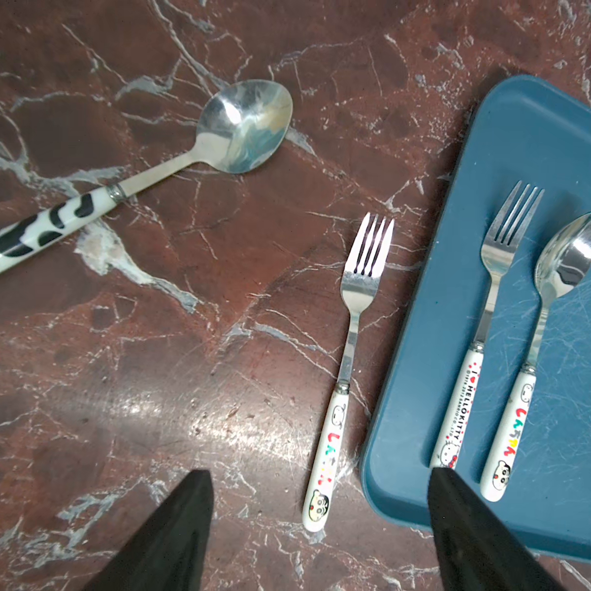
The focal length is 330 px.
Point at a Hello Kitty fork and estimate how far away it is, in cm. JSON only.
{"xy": [365, 265], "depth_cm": 19.8}
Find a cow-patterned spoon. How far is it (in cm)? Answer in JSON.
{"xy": [243, 124], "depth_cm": 15.3}
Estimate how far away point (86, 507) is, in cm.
18.0
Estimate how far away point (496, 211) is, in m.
0.210
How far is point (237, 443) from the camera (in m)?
0.195
